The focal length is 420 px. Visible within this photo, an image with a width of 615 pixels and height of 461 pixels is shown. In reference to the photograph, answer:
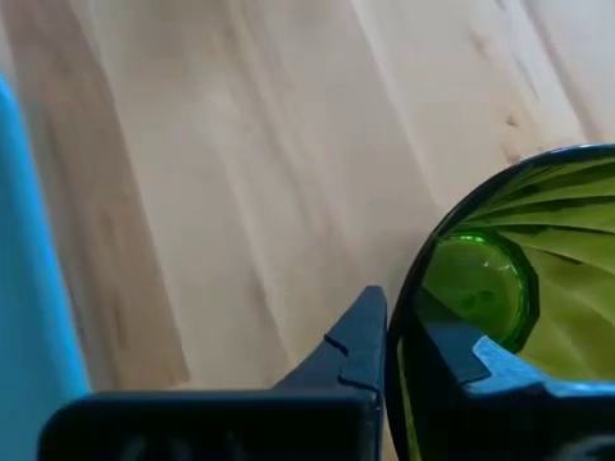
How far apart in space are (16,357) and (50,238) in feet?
0.191

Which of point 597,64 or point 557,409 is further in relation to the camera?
point 597,64

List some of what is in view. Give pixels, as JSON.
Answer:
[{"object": "cup", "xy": [577, 295]}]

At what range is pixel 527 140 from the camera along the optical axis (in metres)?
0.201

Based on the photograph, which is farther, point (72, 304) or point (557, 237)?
point (72, 304)

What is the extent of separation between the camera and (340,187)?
0.678 ft

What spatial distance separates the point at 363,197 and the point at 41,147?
16.4 cm

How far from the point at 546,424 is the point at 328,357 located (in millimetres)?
36

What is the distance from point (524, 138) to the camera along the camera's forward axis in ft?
0.661

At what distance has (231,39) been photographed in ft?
0.742

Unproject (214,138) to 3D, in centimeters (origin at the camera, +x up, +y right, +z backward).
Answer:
(4.6, -4.6, -21.7)

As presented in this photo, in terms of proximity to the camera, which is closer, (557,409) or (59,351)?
(557,409)

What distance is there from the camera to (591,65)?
0.671 ft

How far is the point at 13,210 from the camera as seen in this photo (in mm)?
215

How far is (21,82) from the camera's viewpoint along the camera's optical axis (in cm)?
23.2

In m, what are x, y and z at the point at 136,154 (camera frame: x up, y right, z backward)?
(0.038, -0.085, -0.219)

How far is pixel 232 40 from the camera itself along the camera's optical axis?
226 mm

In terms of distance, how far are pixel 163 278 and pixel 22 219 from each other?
64 millimetres
